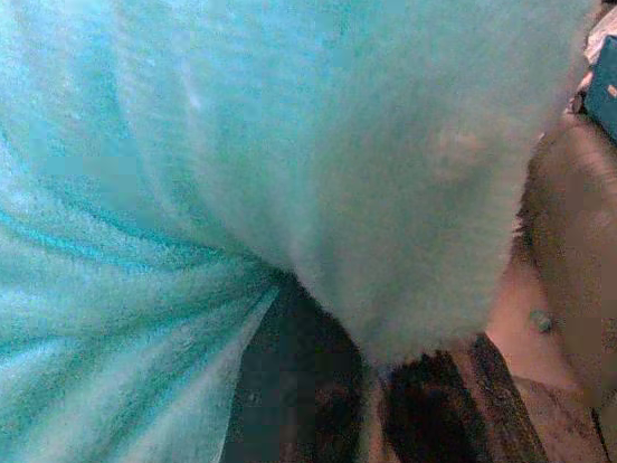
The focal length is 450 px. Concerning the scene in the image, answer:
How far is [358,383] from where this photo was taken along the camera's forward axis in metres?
0.065

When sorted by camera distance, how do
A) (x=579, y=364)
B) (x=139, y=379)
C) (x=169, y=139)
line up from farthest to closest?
(x=579, y=364) > (x=139, y=379) > (x=169, y=139)

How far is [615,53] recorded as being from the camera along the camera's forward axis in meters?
0.932

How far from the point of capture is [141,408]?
3.27 inches

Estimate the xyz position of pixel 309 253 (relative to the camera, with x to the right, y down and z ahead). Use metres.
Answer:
(0.000, 0.003, 0.062)

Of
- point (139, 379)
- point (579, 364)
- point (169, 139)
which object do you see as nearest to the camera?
point (169, 139)

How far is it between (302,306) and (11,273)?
0.181 ft

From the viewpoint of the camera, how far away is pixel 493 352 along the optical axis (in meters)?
0.070

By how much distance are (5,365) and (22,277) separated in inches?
0.64

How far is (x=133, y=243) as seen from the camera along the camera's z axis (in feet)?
0.266

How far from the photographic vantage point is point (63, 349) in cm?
8.4

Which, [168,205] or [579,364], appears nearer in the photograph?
[168,205]

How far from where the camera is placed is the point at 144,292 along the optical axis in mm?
82

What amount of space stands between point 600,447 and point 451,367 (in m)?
1.032

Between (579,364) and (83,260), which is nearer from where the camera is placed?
(83,260)

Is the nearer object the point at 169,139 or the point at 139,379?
the point at 169,139

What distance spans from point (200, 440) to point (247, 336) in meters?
0.020

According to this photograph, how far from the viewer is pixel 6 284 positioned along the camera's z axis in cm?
8.4

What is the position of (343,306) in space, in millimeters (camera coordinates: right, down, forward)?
(5, 11, 65)

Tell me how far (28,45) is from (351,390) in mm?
70

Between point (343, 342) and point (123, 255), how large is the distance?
0.142ft

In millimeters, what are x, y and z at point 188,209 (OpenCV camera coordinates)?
(-19, -3, 72)

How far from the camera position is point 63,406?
0.083 meters
